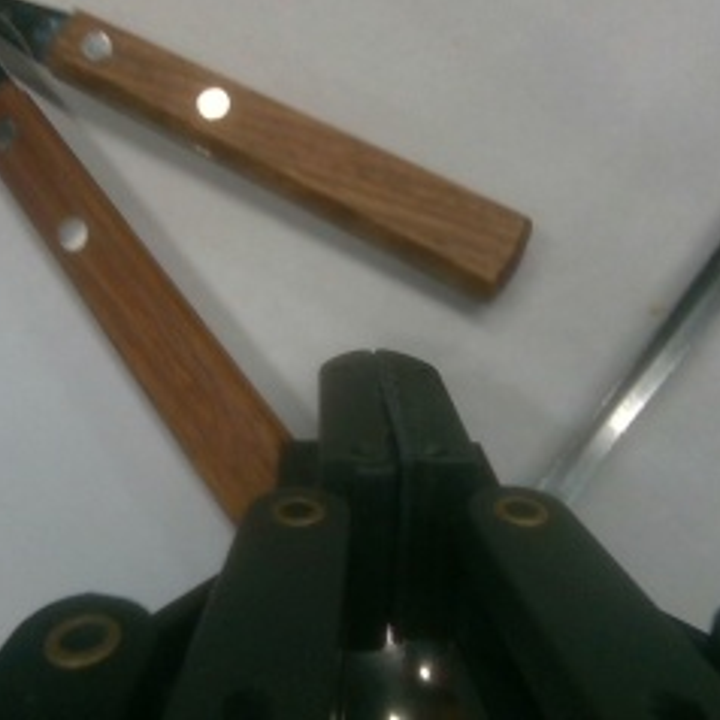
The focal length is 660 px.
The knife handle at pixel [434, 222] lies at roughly 11.3cm from the camera.
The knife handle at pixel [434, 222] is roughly 1.4cm across.
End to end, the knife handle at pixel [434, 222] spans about 9.7cm.
